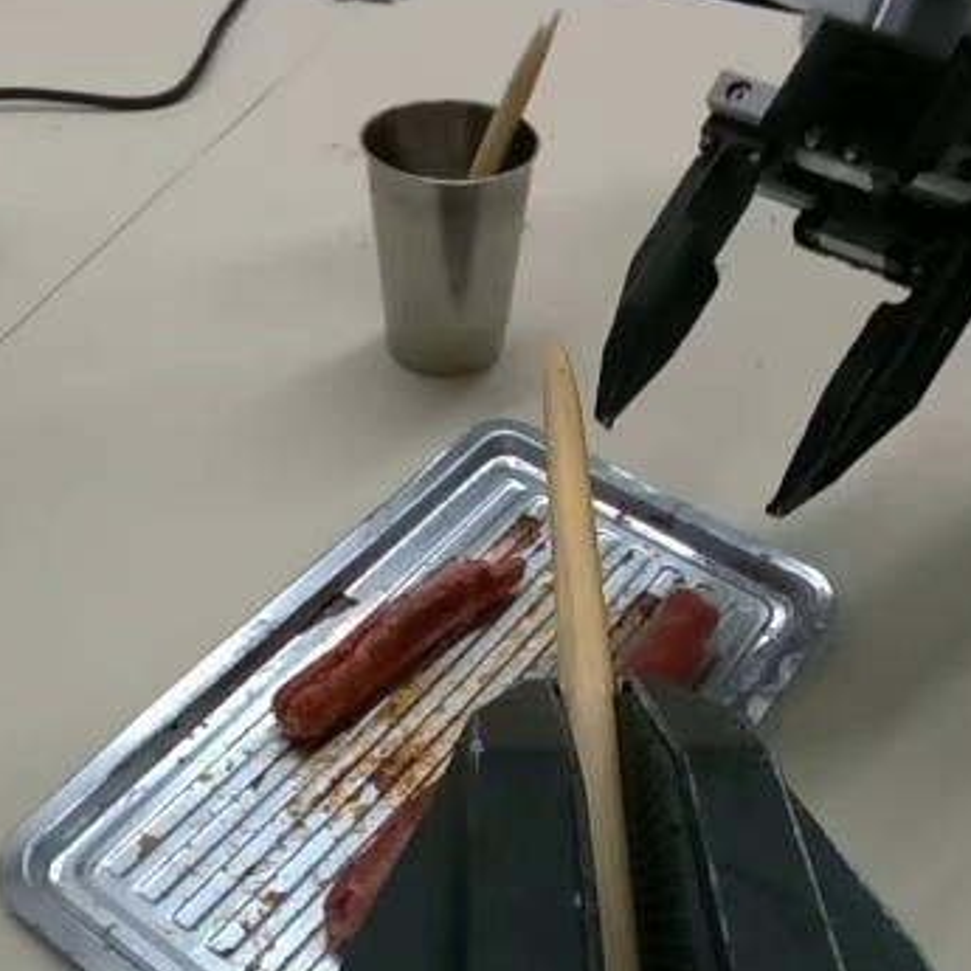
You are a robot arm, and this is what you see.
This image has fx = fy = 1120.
Prompt: Please check if the cup's width goes beyond 3 centimeters.
A) No
B) Yes
Response: B)

Prompt: What does the cup measure lengthwise?
A) 1.4 centimeters
B) 5.2 centimeters
C) 2.7 centimeters
D) 10.1 centimeters
Response: D)

Prompt: how far away is the cup from the camera in this shot
A) 63.9 centimeters
B) 23.8 centimeters
C) 39.0 centimeters
D) 14.5 centimeters
Response: C)

